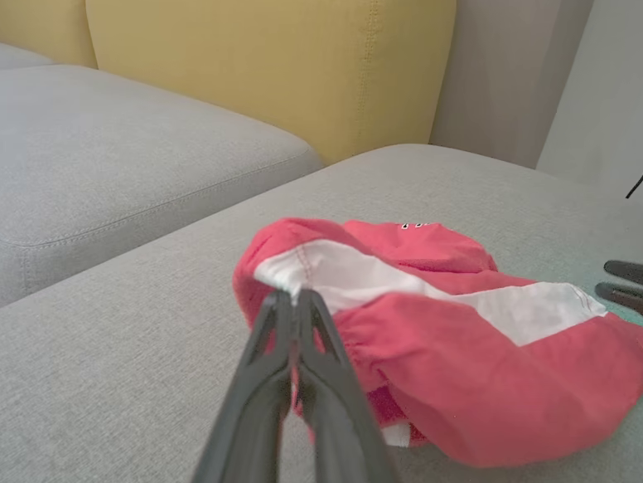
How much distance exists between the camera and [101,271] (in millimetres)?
345

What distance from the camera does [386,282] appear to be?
0.13 metres

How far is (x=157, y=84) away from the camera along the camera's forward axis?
3.751 feet

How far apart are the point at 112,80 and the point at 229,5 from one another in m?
0.41

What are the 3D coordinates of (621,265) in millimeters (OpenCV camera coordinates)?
(218, 18, 304)

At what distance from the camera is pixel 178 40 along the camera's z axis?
1.01 m

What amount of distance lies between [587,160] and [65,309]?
1153 millimetres

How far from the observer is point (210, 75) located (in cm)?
97.3

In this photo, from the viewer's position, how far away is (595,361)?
0.840 ft

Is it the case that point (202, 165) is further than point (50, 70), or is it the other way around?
point (50, 70)

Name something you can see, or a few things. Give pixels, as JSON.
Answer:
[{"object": "garment", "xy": [466, 368]}]

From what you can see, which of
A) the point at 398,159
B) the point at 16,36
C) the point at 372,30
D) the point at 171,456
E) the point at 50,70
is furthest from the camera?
the point at 16,36

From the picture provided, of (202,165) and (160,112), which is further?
(160,112)

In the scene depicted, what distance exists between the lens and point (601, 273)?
1.247ft

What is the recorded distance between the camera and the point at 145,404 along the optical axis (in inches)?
8.60

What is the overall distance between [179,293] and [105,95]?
0.78 metres

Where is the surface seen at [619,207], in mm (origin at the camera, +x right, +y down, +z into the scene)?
(372, -41, 527)

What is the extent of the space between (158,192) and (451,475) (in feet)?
1.60
